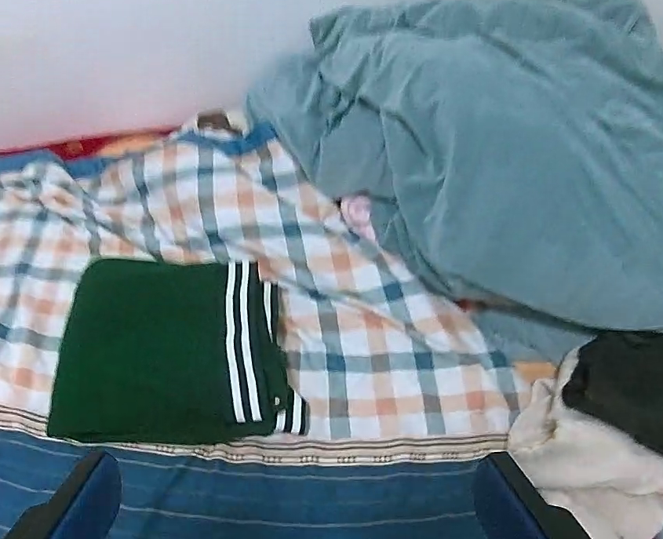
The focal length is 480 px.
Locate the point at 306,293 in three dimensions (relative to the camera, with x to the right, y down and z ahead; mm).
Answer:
(-48, 46, 924)

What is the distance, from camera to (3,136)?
113.1 cm

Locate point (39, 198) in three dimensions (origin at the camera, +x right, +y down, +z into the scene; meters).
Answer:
(-0.688, -0.187, 0.995)

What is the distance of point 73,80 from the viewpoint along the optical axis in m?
1.07

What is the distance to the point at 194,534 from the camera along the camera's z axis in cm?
58.1

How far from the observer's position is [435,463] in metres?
0.72

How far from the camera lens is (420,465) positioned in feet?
2.33

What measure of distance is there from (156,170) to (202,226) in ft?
0.72

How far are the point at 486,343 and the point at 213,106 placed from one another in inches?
35.93

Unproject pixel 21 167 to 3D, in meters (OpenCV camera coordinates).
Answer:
(-0.802, -0.291, 1.064)

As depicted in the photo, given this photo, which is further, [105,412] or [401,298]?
[401,298]

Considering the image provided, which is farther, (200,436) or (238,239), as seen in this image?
(238,239)

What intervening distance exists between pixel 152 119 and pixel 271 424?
0.93 m

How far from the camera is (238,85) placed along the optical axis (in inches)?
47.42

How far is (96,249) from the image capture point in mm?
922

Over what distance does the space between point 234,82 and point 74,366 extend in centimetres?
83.5

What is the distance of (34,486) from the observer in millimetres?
577

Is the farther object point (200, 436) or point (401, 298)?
point (401, 298)

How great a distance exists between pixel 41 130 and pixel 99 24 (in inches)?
14.72

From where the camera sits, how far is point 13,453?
0.61 metres

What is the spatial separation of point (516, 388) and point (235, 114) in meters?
0.96
